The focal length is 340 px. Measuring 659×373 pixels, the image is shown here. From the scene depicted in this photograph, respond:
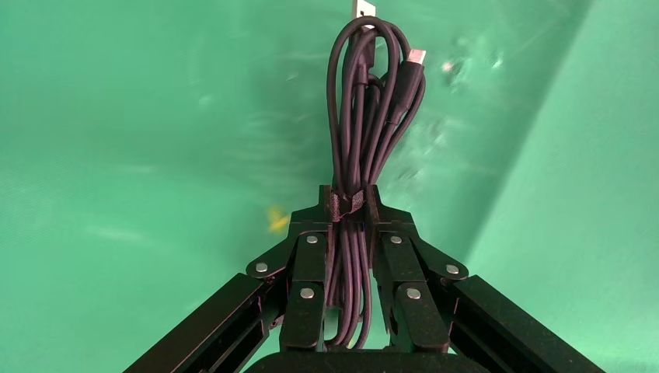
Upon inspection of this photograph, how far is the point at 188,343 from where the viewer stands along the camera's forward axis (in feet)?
0.258

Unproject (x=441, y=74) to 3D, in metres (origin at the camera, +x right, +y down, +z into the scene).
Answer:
(0.071, -0.074, 0.216)

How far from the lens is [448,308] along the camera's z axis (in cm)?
10.4

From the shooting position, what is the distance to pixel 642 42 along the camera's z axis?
0.705 feet

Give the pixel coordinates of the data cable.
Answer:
[364, 116]

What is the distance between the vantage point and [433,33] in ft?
0.691

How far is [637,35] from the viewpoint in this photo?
0.702ft

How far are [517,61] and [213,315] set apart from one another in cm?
23.0

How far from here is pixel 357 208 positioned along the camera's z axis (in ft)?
0.520

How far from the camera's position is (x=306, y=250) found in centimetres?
11.6

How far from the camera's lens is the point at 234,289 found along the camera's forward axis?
0.098 meters

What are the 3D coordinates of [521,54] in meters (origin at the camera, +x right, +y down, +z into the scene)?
(0.123, -0.088, 0.216)
